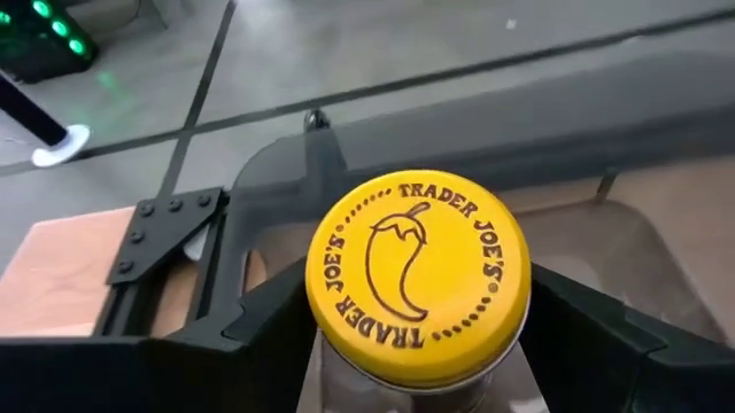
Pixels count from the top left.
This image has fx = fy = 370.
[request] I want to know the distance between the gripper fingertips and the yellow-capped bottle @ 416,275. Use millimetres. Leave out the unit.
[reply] 37
